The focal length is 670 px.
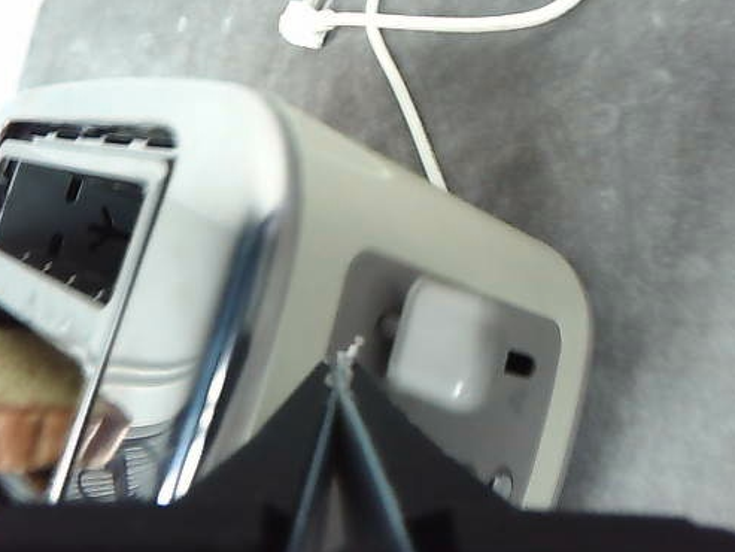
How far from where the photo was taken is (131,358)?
170 mm

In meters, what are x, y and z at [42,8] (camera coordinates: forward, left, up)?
(0.947, 0.469, 0.387)

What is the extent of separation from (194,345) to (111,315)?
3.9 centimetres

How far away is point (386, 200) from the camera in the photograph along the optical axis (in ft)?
0.597

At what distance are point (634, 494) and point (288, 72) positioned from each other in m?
0.356

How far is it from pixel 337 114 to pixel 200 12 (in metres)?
0.252

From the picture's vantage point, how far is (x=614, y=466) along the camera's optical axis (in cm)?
26.5

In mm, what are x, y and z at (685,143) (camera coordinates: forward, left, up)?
(274, -128, 54)

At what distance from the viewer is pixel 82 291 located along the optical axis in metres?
0.204

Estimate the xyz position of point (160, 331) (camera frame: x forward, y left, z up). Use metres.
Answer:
(0.166, 0.051, -0.014)

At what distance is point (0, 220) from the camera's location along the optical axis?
279 millimetres

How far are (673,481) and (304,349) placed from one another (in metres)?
0.164

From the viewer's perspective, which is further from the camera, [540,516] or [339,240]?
[339,240]

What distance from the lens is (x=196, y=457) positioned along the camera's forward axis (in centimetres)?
15.3

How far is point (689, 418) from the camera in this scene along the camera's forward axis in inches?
9.88

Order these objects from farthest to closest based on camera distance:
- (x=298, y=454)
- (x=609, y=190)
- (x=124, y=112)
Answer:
(x=609, y=190)
(x=124, y=112)
(x=298, y=454)

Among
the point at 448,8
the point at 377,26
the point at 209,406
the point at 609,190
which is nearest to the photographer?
the point at 209,406

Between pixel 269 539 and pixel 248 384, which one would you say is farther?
pixel 248 384

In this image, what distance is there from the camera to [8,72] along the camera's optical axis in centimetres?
97.7

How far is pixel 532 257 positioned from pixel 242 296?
126 millimetres

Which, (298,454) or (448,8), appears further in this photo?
(448,8)

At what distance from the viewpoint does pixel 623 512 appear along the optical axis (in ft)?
0.847

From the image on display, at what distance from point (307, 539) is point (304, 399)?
0.080ft
